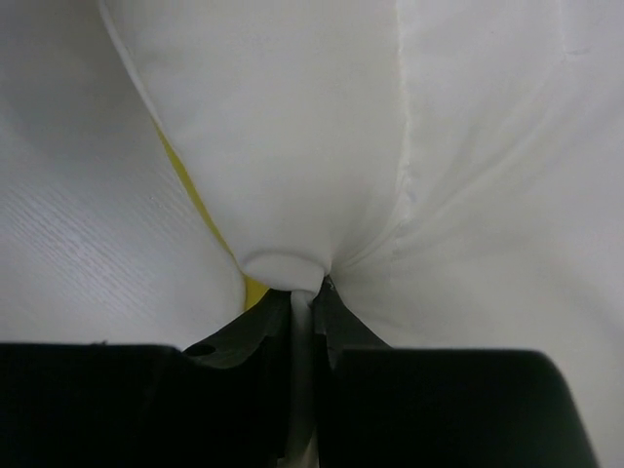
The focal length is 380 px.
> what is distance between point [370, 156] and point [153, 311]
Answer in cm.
13.8 centimeters
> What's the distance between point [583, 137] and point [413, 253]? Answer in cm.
Close to 12.1 centimeters.
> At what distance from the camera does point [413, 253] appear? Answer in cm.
I'd say 20.8 centimeters.
